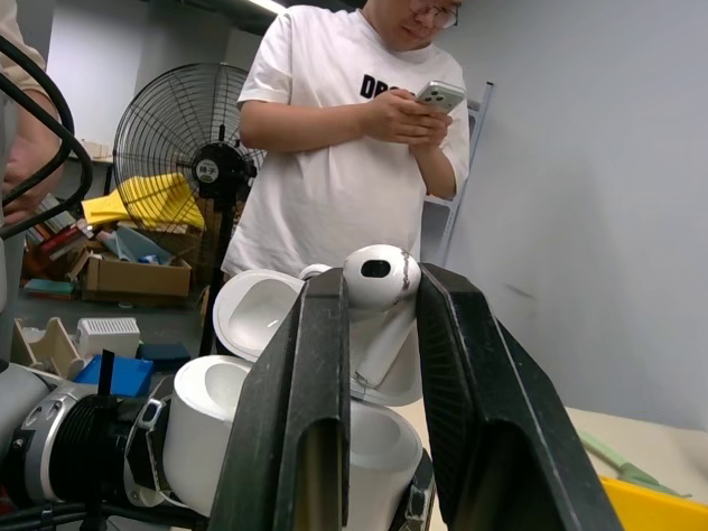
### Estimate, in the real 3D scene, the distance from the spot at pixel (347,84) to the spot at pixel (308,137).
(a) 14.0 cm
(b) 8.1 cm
a

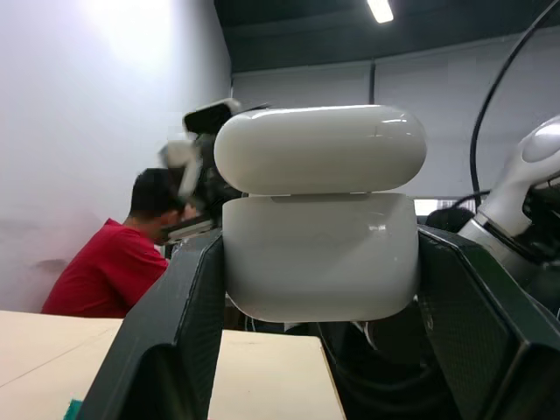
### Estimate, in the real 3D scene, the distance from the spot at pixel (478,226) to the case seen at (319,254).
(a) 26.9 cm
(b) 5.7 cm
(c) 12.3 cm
a

